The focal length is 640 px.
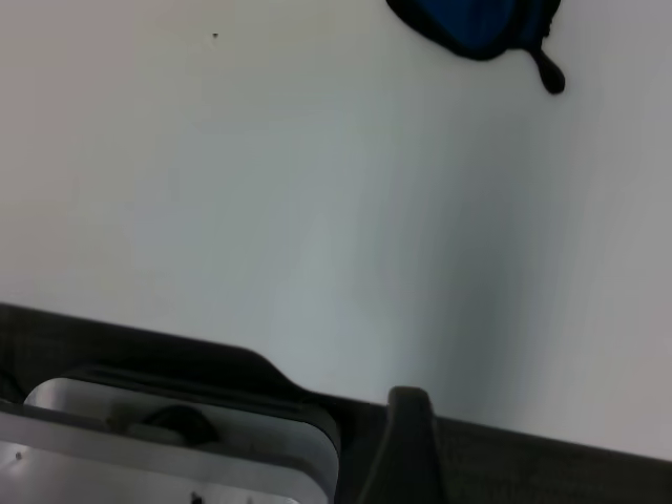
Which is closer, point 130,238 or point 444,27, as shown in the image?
point 444,27

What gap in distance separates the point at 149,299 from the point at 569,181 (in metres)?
0.339

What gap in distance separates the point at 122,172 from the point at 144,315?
4.50 inches

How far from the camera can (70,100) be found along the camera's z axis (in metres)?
0.502

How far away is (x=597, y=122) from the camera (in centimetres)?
48.4

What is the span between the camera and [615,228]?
0.488 m

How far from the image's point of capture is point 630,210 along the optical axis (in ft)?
1.598

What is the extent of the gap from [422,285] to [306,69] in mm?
189

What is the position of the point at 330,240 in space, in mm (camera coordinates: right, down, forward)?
(0, -13, 500)

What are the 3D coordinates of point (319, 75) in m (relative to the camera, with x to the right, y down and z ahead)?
(-0.008, -0.140, 0.491)

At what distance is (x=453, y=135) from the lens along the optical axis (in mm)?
489

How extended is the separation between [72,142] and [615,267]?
0.430 metres

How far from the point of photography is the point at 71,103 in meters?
0.502

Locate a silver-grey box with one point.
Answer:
(169,453)

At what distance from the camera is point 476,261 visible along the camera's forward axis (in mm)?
495

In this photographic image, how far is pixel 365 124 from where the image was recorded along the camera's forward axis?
0.492 metres
